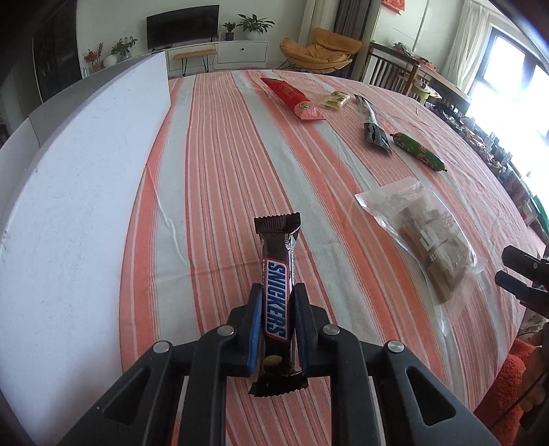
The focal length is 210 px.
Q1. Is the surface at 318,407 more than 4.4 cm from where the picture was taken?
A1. yes

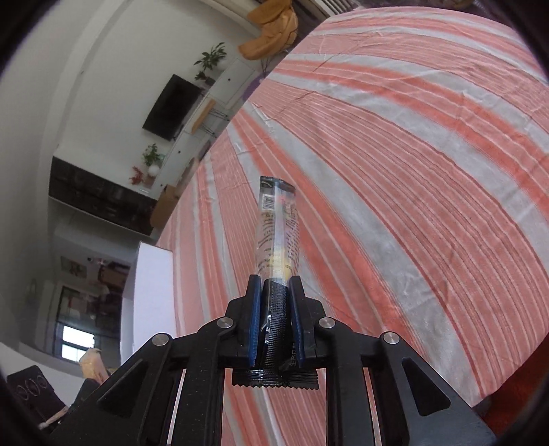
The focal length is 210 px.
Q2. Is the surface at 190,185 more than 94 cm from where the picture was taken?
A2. no

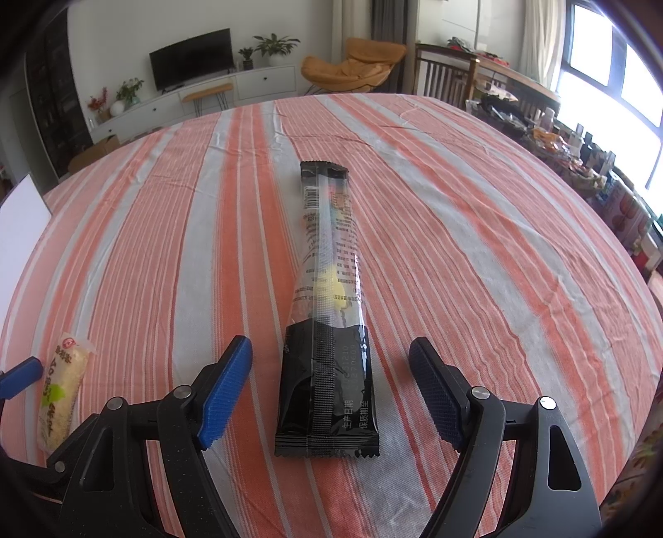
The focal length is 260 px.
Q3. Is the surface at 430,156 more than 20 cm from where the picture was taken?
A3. yes

